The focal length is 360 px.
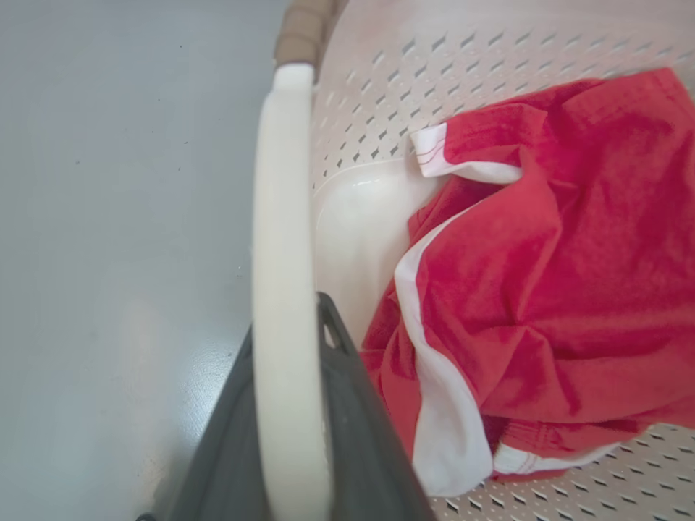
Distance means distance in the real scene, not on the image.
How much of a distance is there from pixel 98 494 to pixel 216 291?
145 millimetres

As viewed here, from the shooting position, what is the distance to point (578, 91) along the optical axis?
0.593ft

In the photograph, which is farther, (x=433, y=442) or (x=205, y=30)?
(x=205, y=30)

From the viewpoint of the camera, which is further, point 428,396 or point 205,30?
point 205,30

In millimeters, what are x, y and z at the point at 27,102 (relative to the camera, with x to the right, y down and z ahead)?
(-213, -106, 203)

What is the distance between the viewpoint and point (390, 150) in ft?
0.687

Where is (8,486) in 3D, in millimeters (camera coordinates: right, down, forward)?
(-210, 142, 190)

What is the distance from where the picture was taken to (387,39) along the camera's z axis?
12.6cm

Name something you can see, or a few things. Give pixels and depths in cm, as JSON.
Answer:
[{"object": "basket wall", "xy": [420, 65], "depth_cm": 14.4}, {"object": "red garment", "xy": [566, 252], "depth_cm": 18.7}]

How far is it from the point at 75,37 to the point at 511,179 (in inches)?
11.35

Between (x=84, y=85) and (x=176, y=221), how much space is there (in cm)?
11.3

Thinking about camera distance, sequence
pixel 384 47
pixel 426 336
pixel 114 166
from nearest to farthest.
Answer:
pixel 384 47, pixel 426 336, pixel 114 166

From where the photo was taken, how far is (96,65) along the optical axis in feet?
0.697

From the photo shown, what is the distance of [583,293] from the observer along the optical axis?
0.183 meters

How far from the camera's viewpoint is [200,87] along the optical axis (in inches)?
8.89

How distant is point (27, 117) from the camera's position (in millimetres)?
203

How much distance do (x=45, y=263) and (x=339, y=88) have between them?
0.696ft

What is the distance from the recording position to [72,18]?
0.209 m
